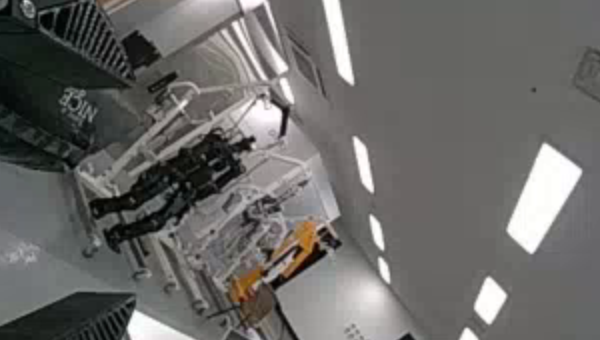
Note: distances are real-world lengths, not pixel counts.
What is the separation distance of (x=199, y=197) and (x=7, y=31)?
3.409m

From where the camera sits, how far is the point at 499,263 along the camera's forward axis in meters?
4.129

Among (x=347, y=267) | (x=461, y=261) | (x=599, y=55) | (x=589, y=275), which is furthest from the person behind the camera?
(x=347, y=267)

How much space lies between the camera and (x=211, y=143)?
10.612 ft

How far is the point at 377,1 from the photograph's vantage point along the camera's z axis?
3.476 meters

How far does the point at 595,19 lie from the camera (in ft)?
6.327

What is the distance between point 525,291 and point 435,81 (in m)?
2.163

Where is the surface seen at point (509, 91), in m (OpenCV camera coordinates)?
(1.263, -0.477, 2.680)

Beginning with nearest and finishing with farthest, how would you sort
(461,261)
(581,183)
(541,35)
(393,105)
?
(541,35), (581,183), (393,105), (461,261)

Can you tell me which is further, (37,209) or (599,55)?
(37,209)

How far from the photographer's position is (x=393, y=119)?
4471mm

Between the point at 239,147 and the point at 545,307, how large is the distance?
3003mm

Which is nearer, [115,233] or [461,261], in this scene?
[115,233]

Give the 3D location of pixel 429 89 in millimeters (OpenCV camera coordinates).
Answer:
(1021, -641, 3509)

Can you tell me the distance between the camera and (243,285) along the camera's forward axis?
6.546 m

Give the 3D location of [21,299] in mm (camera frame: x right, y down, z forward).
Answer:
(-1298, 600, 1942)

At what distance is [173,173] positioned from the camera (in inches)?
125.79

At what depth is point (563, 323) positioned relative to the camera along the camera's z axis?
369.1cm

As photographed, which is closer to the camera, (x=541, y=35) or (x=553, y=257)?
(x=541, y=35)

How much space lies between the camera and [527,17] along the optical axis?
2254 mm

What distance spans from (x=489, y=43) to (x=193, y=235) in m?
3.984

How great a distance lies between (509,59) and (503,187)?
3.854ft

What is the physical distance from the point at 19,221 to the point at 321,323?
685.6 cm
